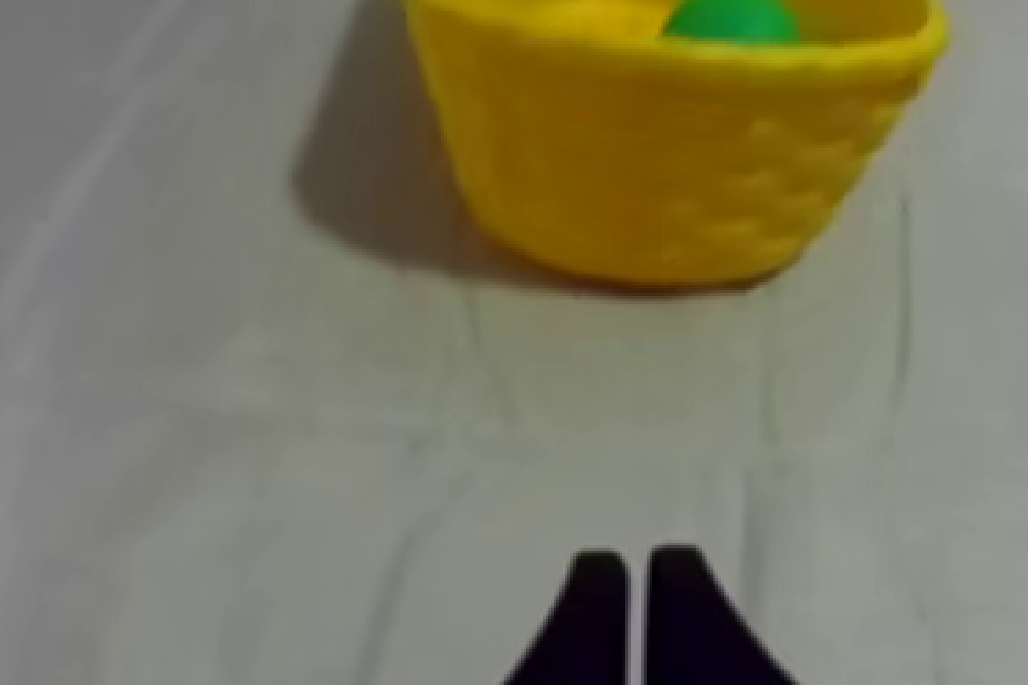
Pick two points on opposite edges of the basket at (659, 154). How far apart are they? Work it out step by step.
Actual size ≈ 16.9 cm
Edges: (423, 61), (933, 61)
Apparent size = 933 - 423 = 510 px
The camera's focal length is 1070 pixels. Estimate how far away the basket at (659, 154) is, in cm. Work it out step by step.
Depth = focal length * actual size / apparent size = 1070 * 16.9 / 510 = 35.5 cm
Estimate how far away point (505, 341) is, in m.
0.375
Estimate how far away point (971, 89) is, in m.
0.545
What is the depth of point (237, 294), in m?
0.374
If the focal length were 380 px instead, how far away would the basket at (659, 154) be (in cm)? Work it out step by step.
Depth = focal length * actual size / apparent size = 380 * 16.9 / 510 = 12.6 cm
